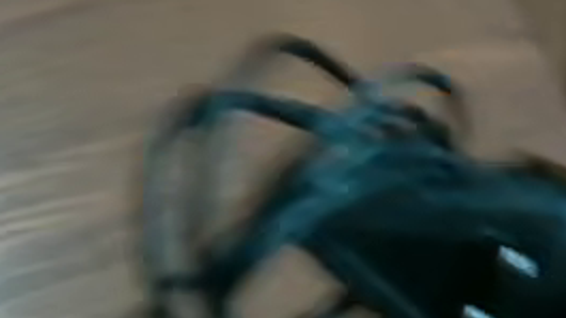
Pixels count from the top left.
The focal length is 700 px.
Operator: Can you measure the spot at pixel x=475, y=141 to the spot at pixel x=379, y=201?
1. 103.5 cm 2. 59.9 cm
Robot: 2
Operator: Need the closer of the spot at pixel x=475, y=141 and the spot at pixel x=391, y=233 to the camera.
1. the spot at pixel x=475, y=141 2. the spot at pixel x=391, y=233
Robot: 2
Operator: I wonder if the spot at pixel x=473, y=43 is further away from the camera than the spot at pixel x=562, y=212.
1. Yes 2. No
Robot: 1
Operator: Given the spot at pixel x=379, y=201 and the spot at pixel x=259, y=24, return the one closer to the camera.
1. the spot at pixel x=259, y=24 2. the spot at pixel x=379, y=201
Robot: 2
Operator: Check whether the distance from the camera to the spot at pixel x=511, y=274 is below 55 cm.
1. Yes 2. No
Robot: 1
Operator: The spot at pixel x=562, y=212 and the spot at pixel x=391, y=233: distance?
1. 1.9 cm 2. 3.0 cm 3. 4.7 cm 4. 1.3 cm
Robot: 3
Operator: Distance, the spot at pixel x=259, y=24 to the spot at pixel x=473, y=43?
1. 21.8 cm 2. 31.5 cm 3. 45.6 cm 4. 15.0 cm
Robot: 2
